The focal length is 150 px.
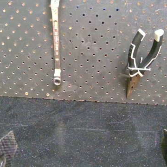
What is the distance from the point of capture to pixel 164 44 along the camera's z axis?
0.311m

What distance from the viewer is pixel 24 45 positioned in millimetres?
326

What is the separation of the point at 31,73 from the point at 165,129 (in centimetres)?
31.6

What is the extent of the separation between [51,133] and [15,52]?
19.3 centimetres

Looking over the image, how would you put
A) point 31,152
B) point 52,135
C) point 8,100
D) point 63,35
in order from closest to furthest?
1. point 31,152
2. point 52,135
3. point 63,35
4. point 8,100

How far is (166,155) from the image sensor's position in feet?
0.283

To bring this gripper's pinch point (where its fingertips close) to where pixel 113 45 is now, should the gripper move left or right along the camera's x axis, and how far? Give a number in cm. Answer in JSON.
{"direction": "right", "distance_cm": 6.2}

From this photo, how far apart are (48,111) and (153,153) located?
22.2 cm

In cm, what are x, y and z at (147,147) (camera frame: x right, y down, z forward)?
(11.4, 11.4, 26.4)

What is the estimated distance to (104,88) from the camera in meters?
0.363

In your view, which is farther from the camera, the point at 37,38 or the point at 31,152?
the point at 37,38

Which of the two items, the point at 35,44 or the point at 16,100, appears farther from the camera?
the point at 16,100

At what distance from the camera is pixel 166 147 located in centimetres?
8.7

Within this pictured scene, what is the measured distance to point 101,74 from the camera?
1.140ft

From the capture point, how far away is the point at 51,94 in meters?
0.374

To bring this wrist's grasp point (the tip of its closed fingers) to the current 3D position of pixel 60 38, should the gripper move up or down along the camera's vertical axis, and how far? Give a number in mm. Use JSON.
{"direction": "up", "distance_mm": 131}

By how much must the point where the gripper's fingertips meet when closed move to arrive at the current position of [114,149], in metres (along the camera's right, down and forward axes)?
(0.052, 0.078, 0.160)

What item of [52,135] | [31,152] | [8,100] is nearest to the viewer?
[31,152]

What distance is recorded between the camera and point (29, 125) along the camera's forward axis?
0.296 metres

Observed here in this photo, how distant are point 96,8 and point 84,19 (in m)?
0.031

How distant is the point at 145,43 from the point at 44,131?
27.0 centimetres

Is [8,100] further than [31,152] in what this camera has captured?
Yes

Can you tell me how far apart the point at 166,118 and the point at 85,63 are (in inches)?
8.63

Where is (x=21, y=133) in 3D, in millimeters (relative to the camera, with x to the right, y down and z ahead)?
(-116, 92, 280)

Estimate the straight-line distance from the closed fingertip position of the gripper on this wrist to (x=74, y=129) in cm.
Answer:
20.3

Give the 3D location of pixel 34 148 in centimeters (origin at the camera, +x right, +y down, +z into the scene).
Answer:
(-8.2, 11.0, 25.2)

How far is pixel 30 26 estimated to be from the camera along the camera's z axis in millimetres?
308
